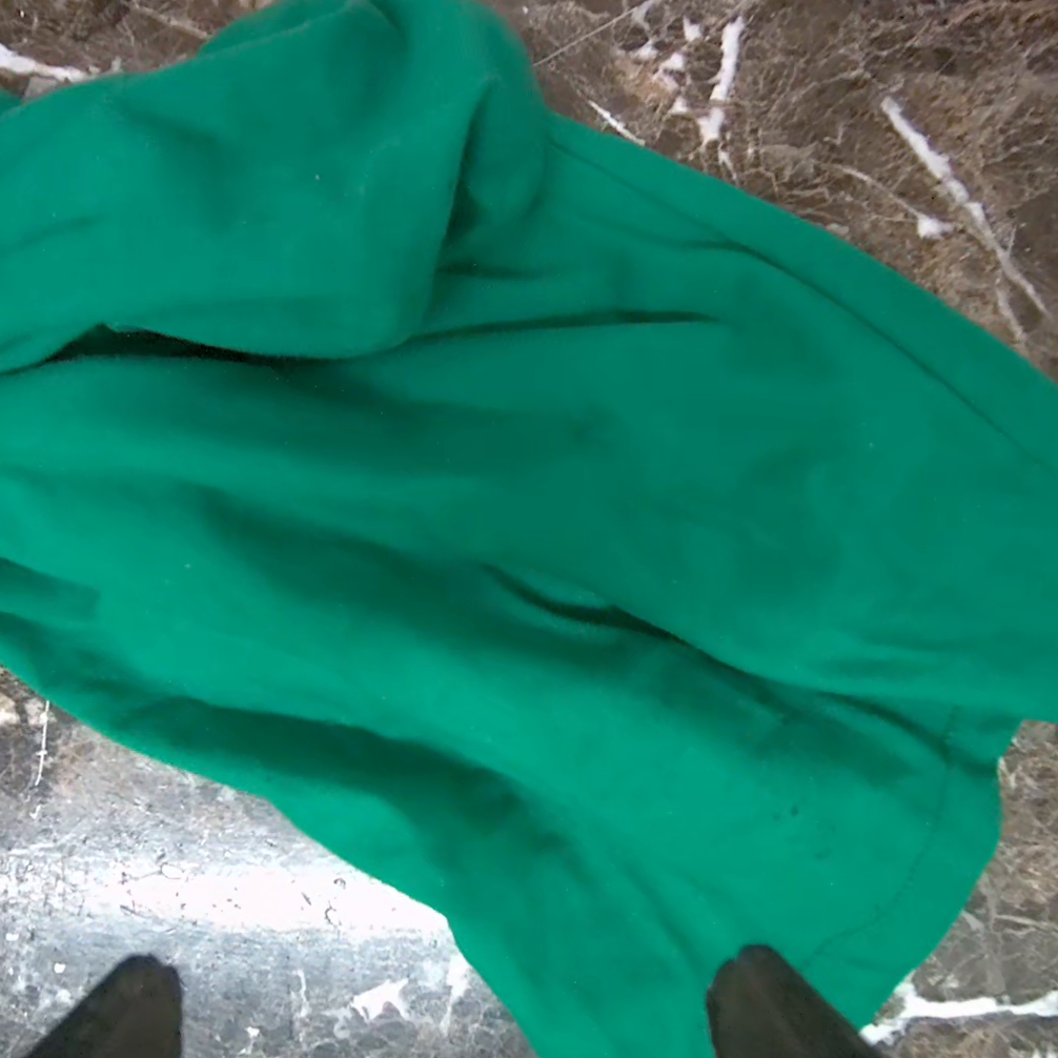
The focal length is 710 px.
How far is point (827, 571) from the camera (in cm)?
22.5
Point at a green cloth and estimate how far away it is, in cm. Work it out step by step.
Position in the image: (550, 464)
Endpoints: (257, 793), (735, 189)
Size in the image = sqrt((735 - 257)**2 + (793 - 189)**2) = 770 px
True size ~ 23.2 cm
Depth = focal length * true size / size in the image = 710 * 23.2 / 770 = 21.4 cm
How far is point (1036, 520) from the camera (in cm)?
22.4
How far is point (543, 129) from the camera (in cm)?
21.7
